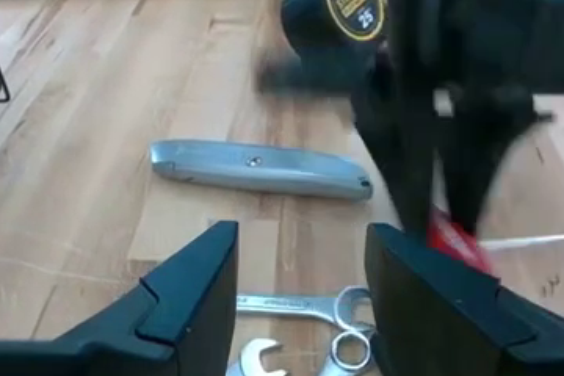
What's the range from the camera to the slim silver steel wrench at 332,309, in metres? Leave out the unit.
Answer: 0.256
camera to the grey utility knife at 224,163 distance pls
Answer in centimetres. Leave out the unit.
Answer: 32.3
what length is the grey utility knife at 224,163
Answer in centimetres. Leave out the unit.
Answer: 14.0
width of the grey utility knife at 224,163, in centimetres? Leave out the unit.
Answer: 2.9
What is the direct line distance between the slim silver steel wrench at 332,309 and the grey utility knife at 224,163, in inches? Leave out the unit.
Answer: 4.5
